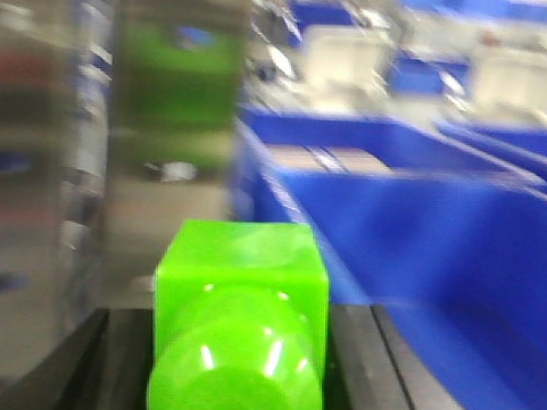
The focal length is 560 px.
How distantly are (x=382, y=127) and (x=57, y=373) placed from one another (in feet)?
3.42

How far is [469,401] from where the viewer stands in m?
0.59

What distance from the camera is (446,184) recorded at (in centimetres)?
71.8

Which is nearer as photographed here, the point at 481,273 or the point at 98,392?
the point at 98,392

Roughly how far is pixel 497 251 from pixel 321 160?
0.36 metres

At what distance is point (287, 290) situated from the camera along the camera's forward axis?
0.11m

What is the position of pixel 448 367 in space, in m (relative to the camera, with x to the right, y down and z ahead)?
(0.181, 0.169, 0.610)

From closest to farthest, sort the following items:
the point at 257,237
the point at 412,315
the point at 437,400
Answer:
the point at 437,400 → the point at 257,237 → the point at 412,315

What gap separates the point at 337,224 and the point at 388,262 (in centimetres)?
8.9

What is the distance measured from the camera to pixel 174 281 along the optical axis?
105 millimetres

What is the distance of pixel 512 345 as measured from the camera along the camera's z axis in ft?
2.06

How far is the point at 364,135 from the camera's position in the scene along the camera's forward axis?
1.10m

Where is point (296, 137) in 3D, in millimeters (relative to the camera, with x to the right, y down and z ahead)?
(43, -127, 1065)

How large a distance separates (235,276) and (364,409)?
0.107ft

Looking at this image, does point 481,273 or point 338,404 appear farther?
point 481,273

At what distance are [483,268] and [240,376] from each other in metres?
0.70

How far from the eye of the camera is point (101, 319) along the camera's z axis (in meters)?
0.11

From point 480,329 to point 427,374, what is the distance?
23.29 inches

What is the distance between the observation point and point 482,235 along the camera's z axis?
2.423ft

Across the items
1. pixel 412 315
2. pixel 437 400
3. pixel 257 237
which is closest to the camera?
pixel 437 400

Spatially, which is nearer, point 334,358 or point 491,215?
point 334,358

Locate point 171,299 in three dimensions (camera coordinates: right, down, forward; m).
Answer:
(-0.019, 0.018, 0.105)

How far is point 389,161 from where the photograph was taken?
42.09 inches
